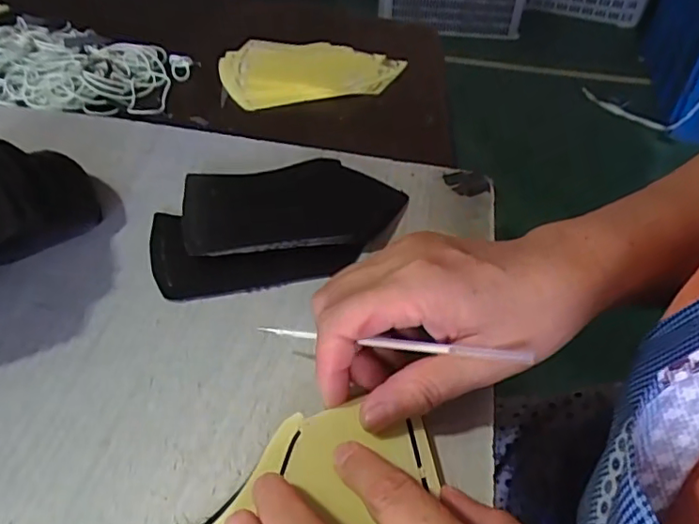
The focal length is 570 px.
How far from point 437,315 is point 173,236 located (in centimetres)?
19.0

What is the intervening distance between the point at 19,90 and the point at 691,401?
0.525 meters

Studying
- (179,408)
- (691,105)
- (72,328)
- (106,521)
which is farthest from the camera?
(691,105)

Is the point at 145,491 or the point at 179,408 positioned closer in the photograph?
the point at 145,491

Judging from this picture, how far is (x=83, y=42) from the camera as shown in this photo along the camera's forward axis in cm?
54.6

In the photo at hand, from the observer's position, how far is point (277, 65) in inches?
20.75

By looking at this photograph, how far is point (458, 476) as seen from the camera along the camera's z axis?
0.812ft

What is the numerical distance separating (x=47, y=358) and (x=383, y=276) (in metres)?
0.177

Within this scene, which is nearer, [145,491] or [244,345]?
[145,491]

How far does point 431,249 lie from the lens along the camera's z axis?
0.838ft

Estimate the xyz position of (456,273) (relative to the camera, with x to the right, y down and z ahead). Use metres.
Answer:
(0.045, 0.005, 0.243)

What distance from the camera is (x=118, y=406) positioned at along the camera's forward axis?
0.889ft

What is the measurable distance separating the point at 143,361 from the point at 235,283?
2.63 inches

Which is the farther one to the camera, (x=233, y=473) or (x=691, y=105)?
(x=691, y=105)

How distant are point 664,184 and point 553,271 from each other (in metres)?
0.153

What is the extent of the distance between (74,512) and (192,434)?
0.178 ft

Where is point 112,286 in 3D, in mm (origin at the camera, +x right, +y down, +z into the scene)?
(-135, 14, 327)

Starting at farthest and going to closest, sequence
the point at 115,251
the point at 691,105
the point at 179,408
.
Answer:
the point at 691,105 > the point at 115,251 > the point at 179,408

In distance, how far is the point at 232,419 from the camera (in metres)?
0.267

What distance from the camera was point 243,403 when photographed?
0.893ft

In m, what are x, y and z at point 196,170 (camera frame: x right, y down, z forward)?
(-0.105, -0.063, 0.396)

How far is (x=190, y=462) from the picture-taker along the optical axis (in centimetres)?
25.2

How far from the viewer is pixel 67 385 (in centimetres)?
27.8
